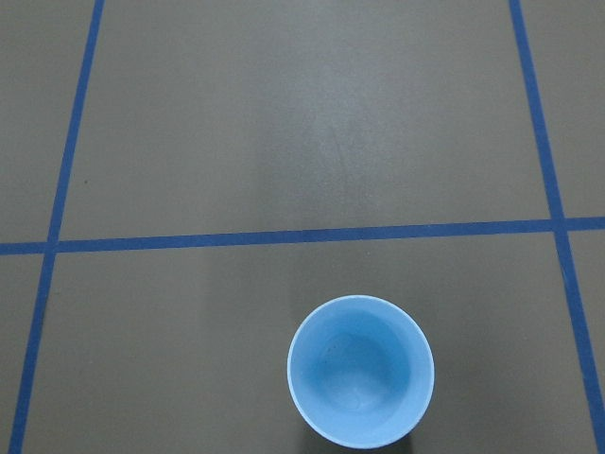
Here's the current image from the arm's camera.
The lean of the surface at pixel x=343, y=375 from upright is 83°.
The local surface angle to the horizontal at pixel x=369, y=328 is 79°.
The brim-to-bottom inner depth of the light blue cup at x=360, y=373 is 8.2 cm.
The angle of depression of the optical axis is 71°.
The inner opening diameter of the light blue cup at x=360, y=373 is 7.2 cm.
